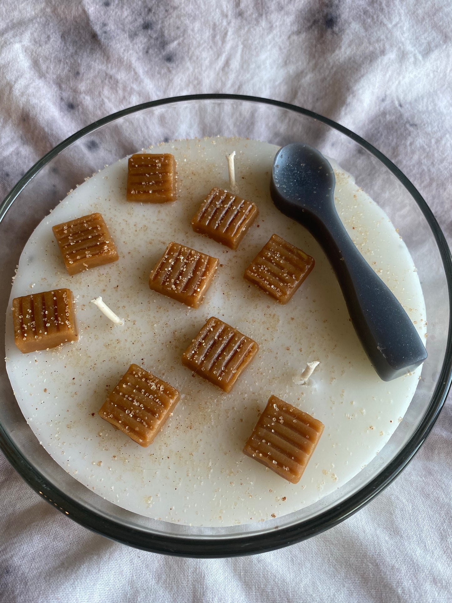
**Am I right that the caramel-shaped wax piece near 284,439 is closer to the camera than the point at 138,86, or not? Format: JSON**
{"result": true}

**Which of the point at 160,474 and the point at 182,7 is at the greater distance from the camera? Format: JSON**
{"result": "point at 182,7"}

**depth of the candle near 169,327
I need it in inches. Format: JSON**
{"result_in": 10.9}

**The candle wick near 231,169 is how far from the camera? I need it in inches. Format: JSON**
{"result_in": 11.3}

